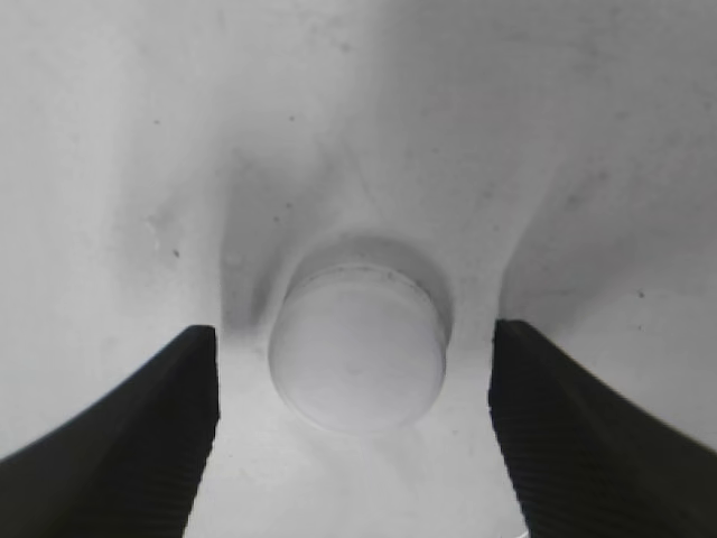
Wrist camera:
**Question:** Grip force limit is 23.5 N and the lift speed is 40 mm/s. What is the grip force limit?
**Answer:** 23.5 N

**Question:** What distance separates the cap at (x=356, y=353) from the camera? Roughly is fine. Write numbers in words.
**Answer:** One hundred sixteen millimetres

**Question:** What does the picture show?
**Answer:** A grayscale view of a pale, rounded object on a light, speckled surface, with two dark gripper fingers on either side of it.

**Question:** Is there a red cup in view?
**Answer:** No, there is no red cup in view.

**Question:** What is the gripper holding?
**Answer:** Nothing; its fingers are open.

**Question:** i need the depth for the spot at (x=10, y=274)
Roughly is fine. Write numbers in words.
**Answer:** One hundred twenty-nine millimetres

